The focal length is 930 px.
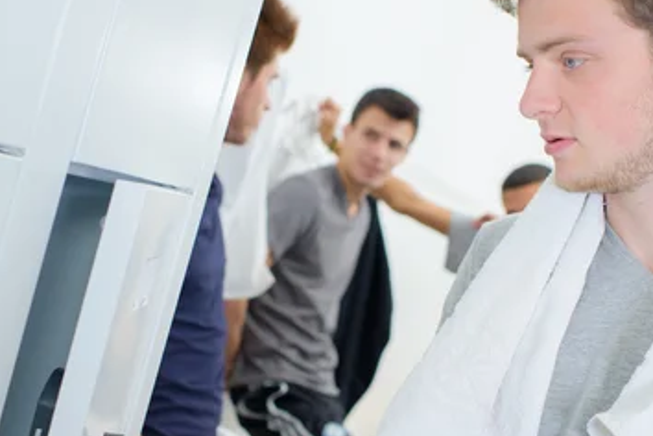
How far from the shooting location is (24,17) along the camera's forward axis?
51cm

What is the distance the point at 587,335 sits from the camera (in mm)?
929

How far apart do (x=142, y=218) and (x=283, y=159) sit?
6.64 feet

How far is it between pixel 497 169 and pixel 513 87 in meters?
0.36

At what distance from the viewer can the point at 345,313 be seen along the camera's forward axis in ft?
9.06

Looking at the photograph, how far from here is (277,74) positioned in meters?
2.32

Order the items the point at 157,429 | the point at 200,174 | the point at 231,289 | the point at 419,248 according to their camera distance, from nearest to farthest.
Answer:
the point at 200,174, the point at 157,429, the point at 231,289, the point at 419,248

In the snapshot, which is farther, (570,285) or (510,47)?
(510,47)

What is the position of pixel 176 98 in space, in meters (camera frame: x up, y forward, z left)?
(0.10, 0.79, 0.13)

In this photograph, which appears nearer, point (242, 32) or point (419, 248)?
point (242, 32)

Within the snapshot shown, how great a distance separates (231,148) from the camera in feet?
7.32

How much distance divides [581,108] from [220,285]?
34.9 inches

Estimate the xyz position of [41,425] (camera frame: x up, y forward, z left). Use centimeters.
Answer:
(-15, 68, 21)

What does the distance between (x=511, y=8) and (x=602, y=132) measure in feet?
0.76

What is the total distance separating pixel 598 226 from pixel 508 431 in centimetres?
24

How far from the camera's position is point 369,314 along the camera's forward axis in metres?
2.83

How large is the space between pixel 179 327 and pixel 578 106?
0.89m

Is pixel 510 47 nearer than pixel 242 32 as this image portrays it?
No

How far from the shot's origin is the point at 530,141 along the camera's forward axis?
162 inches

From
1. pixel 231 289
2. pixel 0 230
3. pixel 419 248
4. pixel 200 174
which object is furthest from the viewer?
pixel 419 248

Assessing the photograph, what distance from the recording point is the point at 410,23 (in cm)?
337

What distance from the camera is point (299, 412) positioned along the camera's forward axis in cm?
233

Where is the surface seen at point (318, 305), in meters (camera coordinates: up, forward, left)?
(-0.24, 2.50, 0.02)
